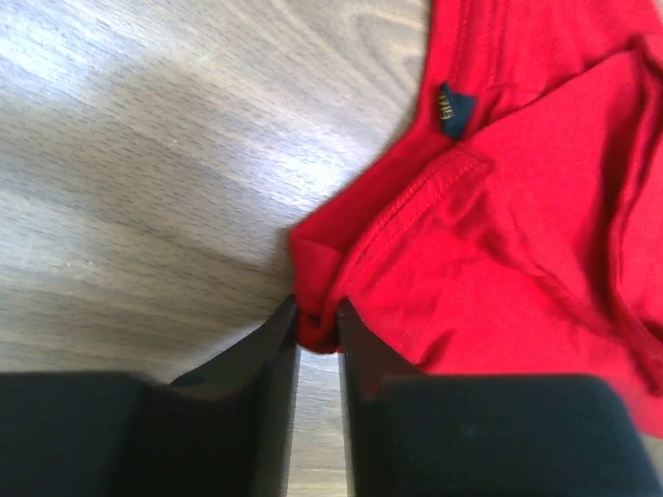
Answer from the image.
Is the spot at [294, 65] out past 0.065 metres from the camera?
yes
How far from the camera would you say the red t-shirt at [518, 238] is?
It's about 0.168 metres away.
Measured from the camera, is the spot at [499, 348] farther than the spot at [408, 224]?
yes
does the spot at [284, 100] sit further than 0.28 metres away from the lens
no
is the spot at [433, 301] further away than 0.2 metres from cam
no
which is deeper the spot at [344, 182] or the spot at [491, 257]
Looks like the spot at [491, 257].
